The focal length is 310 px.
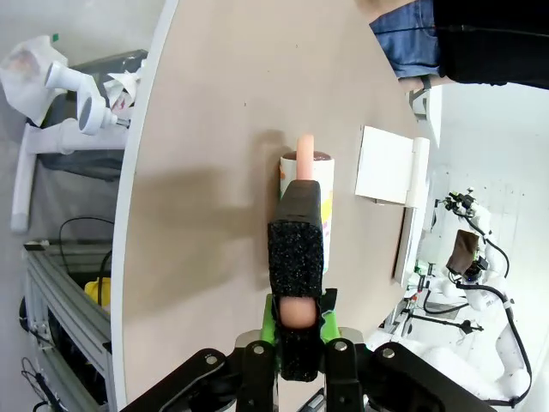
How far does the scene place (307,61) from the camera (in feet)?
0.908

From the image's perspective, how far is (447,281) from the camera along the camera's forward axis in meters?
1.929

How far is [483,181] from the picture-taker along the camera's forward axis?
3341 mm

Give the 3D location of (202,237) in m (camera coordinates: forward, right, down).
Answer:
(0.203, -0.048, 0.018)

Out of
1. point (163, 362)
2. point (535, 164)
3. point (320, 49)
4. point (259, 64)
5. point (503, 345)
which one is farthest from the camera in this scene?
point (535, 164)

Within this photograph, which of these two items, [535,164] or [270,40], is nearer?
[270,40]

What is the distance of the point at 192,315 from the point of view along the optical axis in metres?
0.204

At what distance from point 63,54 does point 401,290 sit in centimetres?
139.3

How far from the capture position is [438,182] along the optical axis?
372.1 cm

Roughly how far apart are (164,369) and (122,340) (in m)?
0.047

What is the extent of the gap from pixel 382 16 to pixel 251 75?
57.9 cm

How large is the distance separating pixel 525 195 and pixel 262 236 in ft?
13.568

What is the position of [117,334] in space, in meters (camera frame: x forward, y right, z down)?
(0.157, -0.092, 0.072)

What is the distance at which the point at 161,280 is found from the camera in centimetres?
17.9

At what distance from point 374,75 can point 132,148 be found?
0.419 metres

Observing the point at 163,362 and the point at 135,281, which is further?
the point at 163,362

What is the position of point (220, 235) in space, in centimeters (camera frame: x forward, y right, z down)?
(21.7, -3.9, 1.8)

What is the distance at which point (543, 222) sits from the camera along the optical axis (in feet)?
9.152

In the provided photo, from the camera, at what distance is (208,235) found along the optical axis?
20.8 centimetres

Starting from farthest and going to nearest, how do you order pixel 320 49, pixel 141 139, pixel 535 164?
pixel 535 164, pixel 320 49, pixel 141 139

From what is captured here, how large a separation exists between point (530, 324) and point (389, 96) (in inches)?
158.81

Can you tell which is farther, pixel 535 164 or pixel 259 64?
pixel 535 164

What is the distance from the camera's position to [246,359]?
0.313 ft
